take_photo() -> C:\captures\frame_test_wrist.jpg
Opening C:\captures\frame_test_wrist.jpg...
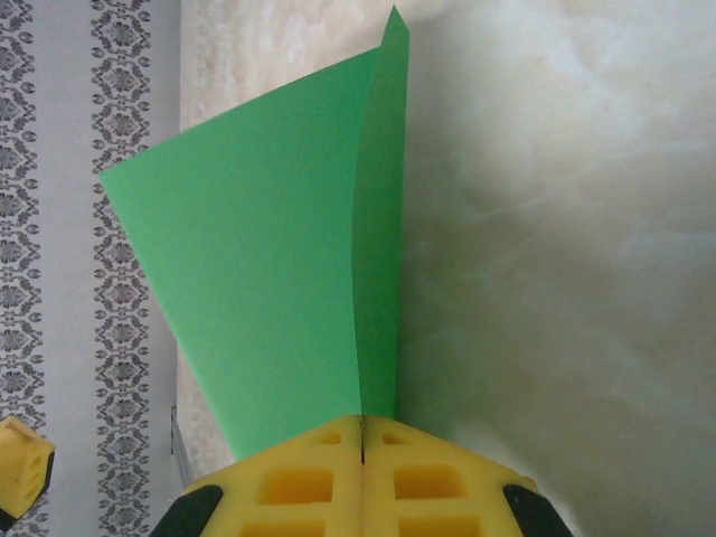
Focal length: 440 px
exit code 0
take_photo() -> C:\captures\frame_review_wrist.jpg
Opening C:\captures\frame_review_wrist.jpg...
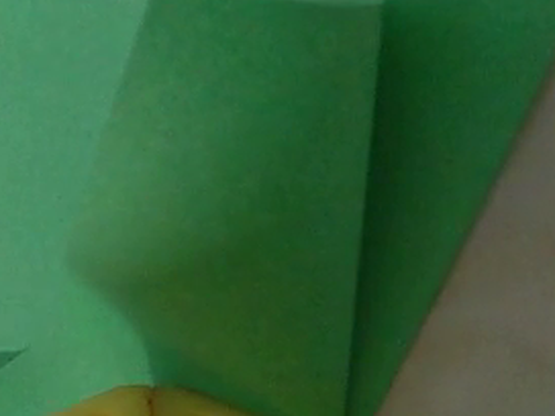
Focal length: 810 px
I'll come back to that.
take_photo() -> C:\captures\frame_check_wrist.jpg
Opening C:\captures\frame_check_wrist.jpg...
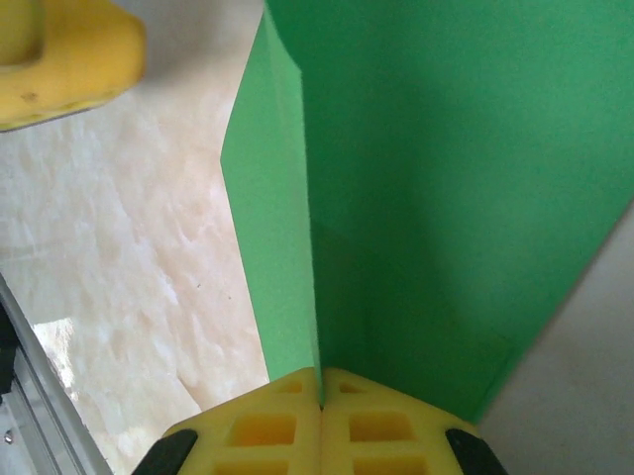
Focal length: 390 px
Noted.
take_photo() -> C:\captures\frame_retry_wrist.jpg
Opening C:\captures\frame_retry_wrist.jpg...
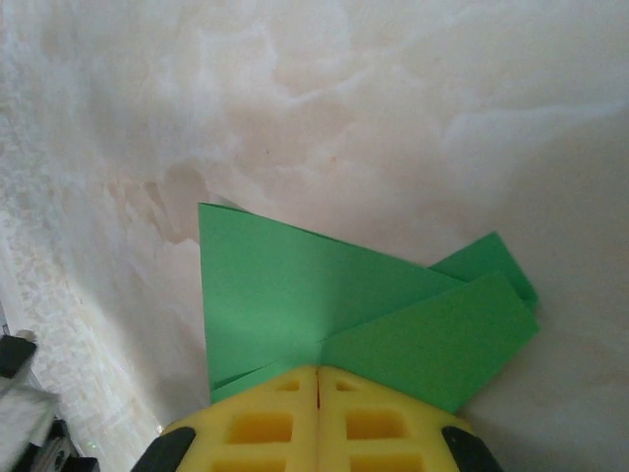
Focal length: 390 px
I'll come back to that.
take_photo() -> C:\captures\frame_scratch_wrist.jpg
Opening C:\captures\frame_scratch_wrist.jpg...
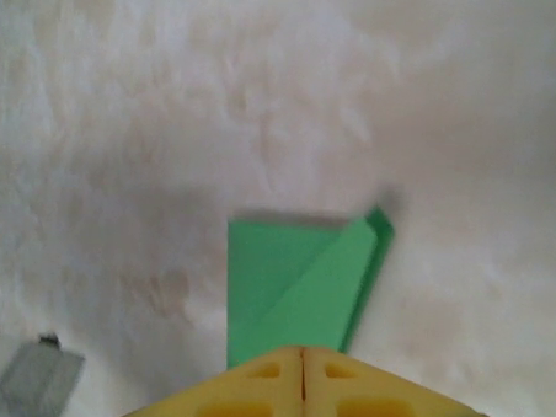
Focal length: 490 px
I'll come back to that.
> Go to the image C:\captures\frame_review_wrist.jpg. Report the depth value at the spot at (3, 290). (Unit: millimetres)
~108 mm.
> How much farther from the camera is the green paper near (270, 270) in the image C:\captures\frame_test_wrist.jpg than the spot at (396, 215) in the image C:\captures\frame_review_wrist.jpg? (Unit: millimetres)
40 mm.
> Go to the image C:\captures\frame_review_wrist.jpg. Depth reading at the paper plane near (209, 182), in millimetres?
~79 mm.
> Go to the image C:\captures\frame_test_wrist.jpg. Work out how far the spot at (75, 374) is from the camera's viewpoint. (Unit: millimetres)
~614 mm.
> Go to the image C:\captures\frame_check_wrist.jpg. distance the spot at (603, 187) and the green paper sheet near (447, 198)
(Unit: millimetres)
~26 mm.
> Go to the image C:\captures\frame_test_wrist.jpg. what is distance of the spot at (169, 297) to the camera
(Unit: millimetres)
~117 mm.
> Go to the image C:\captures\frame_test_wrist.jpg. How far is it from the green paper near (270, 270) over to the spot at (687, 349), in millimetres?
~85 mm.
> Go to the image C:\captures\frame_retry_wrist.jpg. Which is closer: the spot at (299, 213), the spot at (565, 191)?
The spot at (565, 191).
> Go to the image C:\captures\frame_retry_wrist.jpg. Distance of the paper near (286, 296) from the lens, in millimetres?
~96 mm.
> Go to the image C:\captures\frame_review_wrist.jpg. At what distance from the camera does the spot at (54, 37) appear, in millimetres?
~92 mm.
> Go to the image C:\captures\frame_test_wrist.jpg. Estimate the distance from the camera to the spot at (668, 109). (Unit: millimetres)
~67 mm.
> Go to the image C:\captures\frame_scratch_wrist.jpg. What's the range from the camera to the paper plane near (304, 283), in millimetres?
~182 mm.
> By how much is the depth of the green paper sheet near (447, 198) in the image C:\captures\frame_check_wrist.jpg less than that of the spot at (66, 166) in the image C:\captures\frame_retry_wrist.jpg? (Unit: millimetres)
113 mm.
